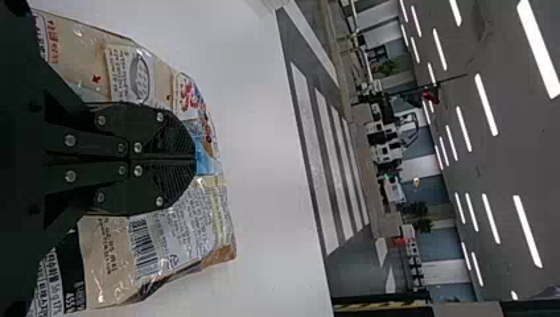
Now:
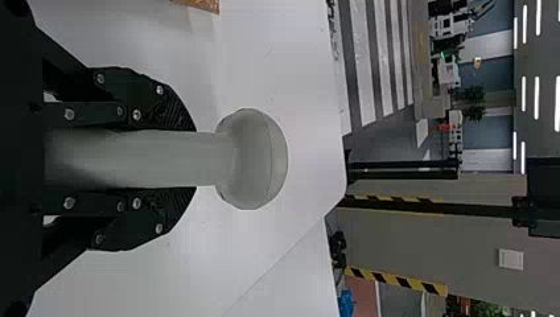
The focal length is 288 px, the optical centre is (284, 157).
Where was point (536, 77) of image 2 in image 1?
[466, 193]
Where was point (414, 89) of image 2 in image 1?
[368, 209]
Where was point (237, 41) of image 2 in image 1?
[247, 293]
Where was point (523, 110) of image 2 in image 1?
[464, 222]
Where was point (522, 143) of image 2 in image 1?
[472, 253]
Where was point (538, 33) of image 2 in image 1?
[456, 159]
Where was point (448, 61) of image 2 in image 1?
[392, 182]
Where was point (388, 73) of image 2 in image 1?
[344, 197]
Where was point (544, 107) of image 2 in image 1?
[481, 221]
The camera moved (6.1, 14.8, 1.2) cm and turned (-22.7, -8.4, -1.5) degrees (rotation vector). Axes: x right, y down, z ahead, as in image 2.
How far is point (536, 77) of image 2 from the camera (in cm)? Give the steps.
Same point in image 1: (466, 193)
Lens distortion: small
Without the rotation = (466, 193) rotated by (22.7, 8.4, 1.5) degrees = (539, 80)
Shift in x = 539 - 536 = 3 px, too small to triangulate
Depth ≈ 821.6 cm
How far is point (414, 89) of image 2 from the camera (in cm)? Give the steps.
Same point in image 1: (368, 209)
Lens distortion: small
Without the rotation = (368, 209) rotated by (22.7, 8.4, 1.5) degrees = (417, 96)
Shift in y = 96 - 89 = 7 px, too small to triangulate
Depth ≈ 586.5 cm
